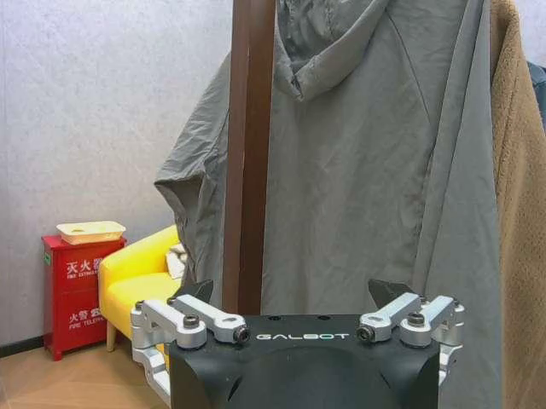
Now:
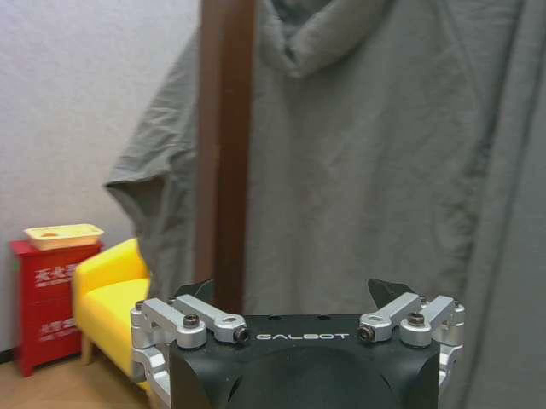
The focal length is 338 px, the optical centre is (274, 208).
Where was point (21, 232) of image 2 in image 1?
[54, 227]
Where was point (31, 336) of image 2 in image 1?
[60, 323]
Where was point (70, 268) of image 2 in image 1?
[96, 262]
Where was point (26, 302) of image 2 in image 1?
[57, 291]
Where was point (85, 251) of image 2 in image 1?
[110, 246]
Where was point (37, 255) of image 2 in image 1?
[68, 249]
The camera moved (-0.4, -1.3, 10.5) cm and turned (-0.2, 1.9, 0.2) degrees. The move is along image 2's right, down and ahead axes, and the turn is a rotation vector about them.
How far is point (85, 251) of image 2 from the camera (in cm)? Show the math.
Match in image 1: (110, 246)
Lens distortion: small
Corrected for the turn = (110, 246) rotated by (0.2, -1.9, -0.2) degrees = (96, 246)
Shift in x = 96 - 85 = 11 px
Pixels from centre = 96 - 274 = -178 px
Depth = (focal length * move right - pixels from centre * move ahead) / shift = (338 * (-0.4) - (-178) * 10.5) / 11 = (-135.2 - (-1869)) / 11 = 1733.8 / 11 = 157.6 cm
